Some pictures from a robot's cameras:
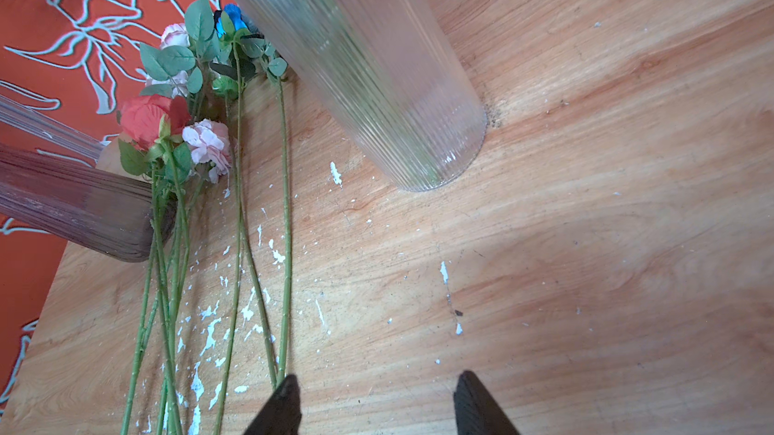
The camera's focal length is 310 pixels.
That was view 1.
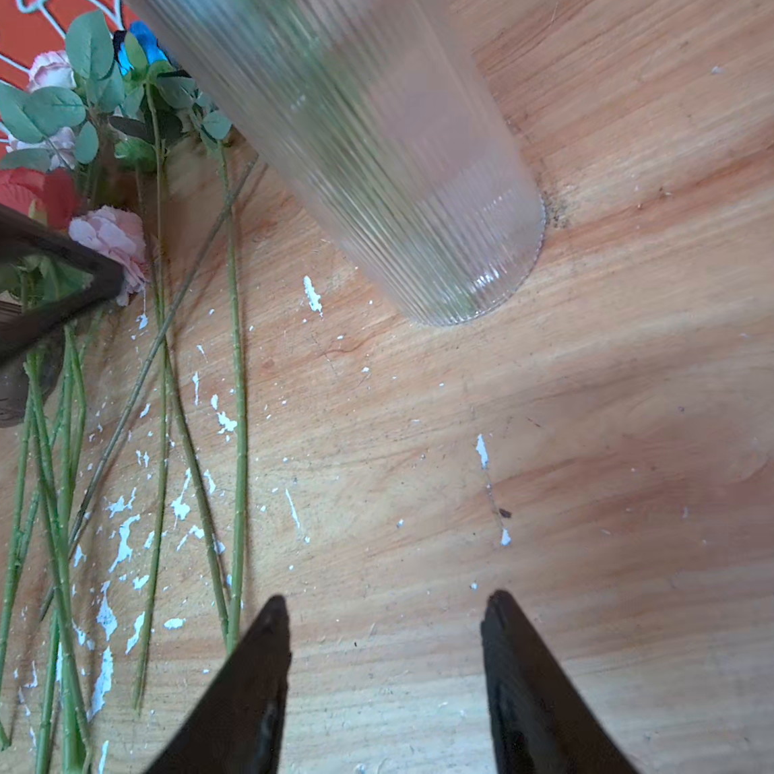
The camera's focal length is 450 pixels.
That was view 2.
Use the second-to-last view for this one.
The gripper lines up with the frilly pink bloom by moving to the left.
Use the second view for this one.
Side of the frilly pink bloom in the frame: left.
